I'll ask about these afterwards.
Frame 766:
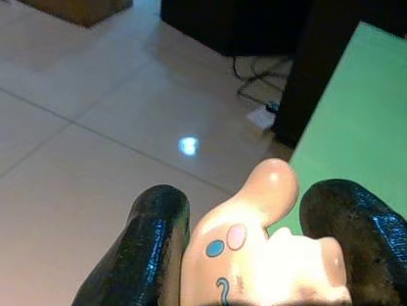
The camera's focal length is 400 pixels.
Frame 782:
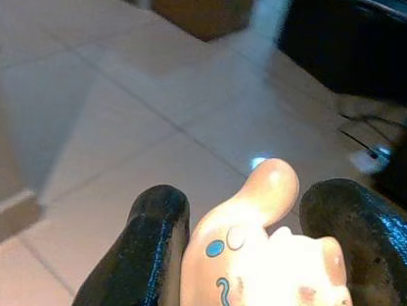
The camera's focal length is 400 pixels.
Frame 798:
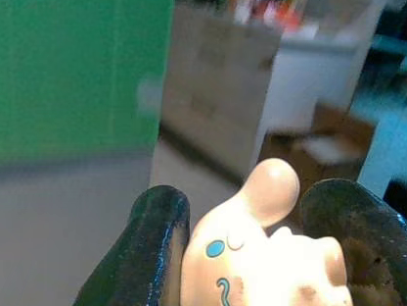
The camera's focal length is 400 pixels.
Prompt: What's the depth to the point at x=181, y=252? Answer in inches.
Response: 3.0

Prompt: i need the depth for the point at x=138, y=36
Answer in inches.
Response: 17.8

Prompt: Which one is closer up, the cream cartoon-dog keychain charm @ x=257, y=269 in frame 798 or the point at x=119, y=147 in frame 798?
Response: cream cartoon-dog keychain charm @ x=257, y=269 in frame 798

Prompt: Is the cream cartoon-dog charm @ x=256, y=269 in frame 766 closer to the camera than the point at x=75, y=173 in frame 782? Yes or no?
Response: yes

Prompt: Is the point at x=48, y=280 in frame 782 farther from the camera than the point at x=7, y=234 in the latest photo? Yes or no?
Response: yes

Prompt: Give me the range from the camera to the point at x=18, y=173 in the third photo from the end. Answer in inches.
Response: 37.3

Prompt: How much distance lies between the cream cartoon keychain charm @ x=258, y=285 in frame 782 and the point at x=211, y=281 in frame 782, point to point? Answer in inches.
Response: 0.3

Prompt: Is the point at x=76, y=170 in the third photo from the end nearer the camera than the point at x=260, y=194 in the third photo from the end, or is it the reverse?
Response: point at x=260, y=194 in the third photo from the end

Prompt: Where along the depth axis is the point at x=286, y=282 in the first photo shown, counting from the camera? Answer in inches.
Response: 2.8

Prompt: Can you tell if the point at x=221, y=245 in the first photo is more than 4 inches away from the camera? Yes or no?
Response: no

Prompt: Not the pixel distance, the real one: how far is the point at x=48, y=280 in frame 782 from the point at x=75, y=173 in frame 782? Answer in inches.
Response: 10.6

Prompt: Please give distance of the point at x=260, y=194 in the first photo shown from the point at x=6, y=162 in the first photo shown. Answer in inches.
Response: 39.6

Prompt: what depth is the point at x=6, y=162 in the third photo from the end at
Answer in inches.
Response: 38.1

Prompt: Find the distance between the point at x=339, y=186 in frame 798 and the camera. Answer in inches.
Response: 3.5

